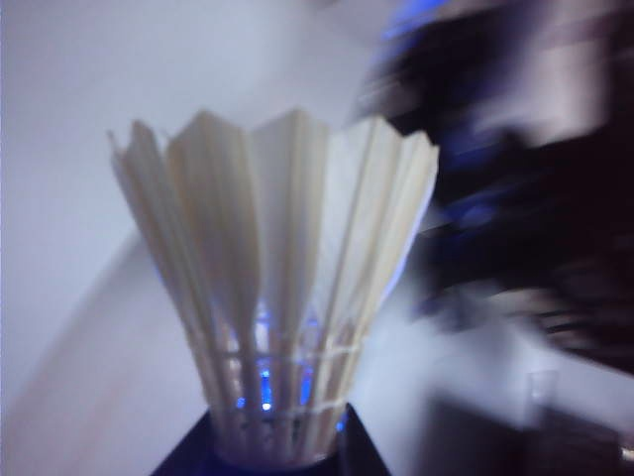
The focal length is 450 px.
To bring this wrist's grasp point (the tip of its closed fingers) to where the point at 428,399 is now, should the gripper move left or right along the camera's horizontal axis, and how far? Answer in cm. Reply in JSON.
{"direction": "right", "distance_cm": 11.8}

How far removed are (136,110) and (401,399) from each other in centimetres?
35.1

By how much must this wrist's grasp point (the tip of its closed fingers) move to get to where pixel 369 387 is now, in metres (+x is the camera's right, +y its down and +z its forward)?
(0.049, 0.098, 0.320)

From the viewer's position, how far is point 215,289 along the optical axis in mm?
89

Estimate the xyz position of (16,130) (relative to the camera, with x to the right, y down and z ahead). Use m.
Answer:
(-0.135, -0.048, 0.197)

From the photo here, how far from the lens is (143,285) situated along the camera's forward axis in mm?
292

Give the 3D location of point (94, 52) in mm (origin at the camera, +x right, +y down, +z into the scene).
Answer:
(-115, -93, 225)

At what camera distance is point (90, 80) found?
223 mm

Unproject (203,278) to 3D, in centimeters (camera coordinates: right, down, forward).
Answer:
(-2.4, 0.8, 8.8)

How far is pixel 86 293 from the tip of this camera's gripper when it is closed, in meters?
0.157

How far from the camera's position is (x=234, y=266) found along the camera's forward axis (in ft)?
0.286

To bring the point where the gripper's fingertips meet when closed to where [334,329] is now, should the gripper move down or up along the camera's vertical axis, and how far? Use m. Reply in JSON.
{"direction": "up", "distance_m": 0.020}

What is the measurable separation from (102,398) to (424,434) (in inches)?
12.66

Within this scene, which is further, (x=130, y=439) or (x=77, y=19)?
(x=130, y=439)

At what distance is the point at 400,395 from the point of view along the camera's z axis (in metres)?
0.443

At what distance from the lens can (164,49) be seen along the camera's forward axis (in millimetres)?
253

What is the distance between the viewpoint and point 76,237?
8.35 inches

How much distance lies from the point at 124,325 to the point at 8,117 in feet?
0.448

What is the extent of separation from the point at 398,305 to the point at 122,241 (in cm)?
30.3

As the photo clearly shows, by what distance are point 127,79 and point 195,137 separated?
0.187 meters

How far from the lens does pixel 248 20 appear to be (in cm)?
30.0

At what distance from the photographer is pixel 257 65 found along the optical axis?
303 millimetres

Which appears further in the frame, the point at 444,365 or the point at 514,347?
the point at 514,347

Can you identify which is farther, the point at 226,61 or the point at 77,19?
the point at 226,61

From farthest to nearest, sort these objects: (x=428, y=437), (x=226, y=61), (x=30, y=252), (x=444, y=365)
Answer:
1. (x=444, y=365)
2. (x=428, y=437)
3. (x=226, y=61)
4. (x=30, y=252)

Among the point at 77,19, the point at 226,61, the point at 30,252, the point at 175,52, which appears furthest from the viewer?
the point at 226,61

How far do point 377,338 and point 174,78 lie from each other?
29.3cm
